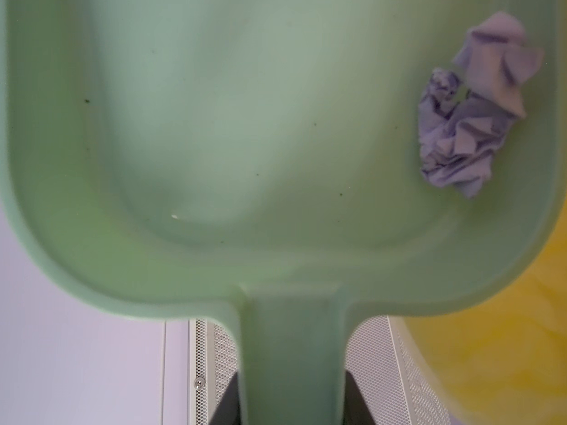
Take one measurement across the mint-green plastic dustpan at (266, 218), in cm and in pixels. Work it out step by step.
Physical size ≈ 12.6 cm
Edges: (10, 218), (555, 218)
Apparent size = 555 - 10 = 545 px
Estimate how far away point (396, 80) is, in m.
0.10
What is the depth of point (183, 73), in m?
0.09
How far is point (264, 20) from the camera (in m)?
0.09
